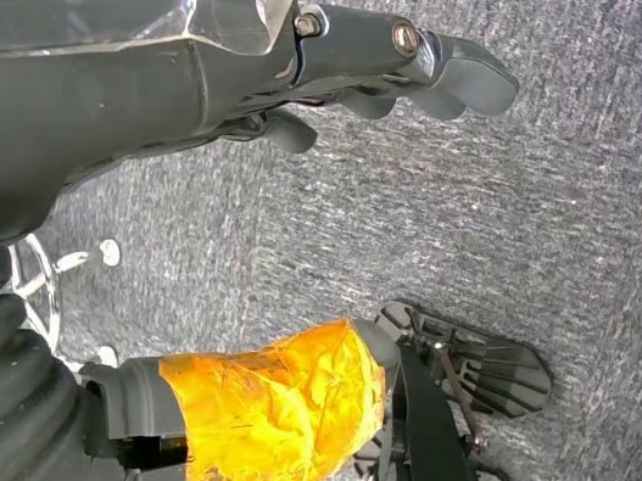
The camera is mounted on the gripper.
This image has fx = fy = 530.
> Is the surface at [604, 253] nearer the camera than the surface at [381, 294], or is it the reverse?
The surface at [604, 253] sits closer.
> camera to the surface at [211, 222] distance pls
Estimated at 91.7 cm.
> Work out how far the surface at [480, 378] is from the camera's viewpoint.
It's roughly 68.1 cm from the lens.
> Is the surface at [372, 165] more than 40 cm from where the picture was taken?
yes
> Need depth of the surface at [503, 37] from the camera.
Roughly 62.4 cm.
